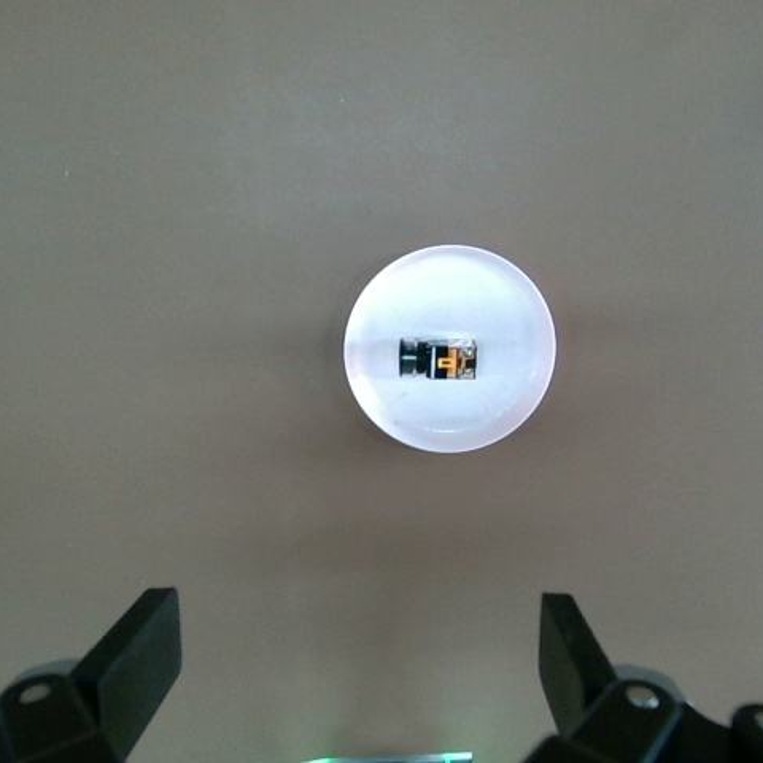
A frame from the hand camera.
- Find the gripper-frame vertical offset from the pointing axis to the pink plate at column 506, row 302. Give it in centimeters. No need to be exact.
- Up by 9 cm.
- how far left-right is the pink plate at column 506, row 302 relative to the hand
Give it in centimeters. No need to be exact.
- Right by 10 cm.
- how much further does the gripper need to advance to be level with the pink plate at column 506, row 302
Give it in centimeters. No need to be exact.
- 39 cm.
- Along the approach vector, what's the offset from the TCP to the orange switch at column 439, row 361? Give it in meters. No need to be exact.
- 0.37 m.
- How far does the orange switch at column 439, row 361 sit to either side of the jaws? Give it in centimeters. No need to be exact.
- Right by 4 cm.
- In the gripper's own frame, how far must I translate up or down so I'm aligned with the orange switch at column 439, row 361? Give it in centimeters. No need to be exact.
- Up by 4 cm.
